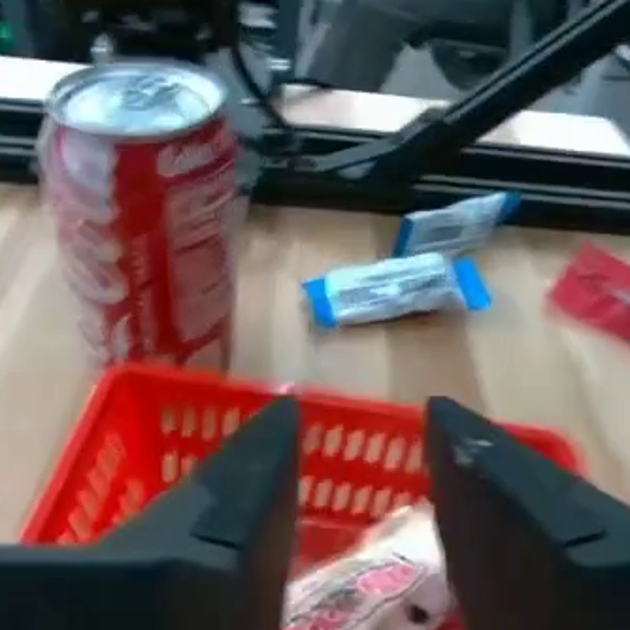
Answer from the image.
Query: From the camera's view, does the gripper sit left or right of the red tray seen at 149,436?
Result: right
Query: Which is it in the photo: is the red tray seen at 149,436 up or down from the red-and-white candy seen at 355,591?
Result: up
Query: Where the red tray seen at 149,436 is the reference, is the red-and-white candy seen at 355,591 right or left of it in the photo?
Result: right
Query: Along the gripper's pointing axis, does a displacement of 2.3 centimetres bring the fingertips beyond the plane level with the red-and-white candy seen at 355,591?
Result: no
